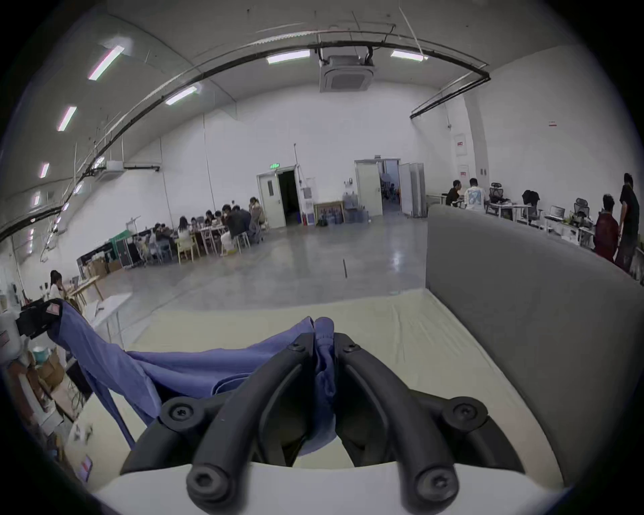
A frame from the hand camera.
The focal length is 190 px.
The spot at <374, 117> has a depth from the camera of 18.5 feet.
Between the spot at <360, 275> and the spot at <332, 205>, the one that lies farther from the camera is the spot at <332, 205>.
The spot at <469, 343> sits 2.0 feet from the camera.
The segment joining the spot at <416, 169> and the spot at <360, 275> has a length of 15.9 feet.
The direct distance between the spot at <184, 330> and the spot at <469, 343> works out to 5.1 feet.
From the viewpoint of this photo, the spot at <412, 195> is 18.6 feet away.
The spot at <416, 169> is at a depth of 17.3 feet.
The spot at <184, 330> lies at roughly 3.2 feet from the camera.
